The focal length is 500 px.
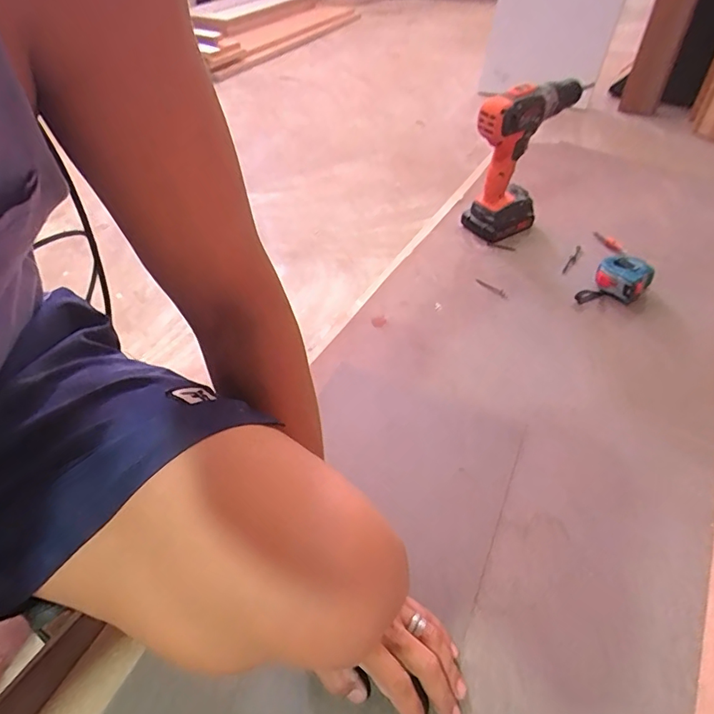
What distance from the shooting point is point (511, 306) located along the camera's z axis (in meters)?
0.746

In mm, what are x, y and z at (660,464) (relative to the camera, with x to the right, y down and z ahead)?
(331, 118, 556)

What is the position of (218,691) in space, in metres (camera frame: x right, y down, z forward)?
(-0.109, 0.265, 0.387)

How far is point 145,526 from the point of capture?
0.268m

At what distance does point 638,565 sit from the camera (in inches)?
18.99

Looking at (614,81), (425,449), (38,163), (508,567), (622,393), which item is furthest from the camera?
(614,81)

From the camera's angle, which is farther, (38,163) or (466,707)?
(466,707)

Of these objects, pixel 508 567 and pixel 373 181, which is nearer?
pixel 508 567

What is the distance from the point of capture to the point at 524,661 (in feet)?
1.375

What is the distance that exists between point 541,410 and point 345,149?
1059mm

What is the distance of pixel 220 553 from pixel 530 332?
56.4 centimetres

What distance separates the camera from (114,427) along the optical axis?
297mm

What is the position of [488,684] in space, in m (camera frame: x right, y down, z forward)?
(0.108, 0.267, 0.406)

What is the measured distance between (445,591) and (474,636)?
1.67 inches

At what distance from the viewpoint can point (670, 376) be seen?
25.09 inches

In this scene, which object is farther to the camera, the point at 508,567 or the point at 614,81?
the point at 614,81

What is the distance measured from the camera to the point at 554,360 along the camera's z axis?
65.7cm

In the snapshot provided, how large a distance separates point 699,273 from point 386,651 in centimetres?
82.3

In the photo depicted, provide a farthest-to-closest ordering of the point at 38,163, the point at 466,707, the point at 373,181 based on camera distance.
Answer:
the point at 373,181 > the point at 466,707 > the point at 38,163

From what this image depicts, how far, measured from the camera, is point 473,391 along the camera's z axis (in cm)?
62.7

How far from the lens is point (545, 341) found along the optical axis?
682 mm

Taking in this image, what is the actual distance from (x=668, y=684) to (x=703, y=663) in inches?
1.29

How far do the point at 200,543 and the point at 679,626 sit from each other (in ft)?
1.386
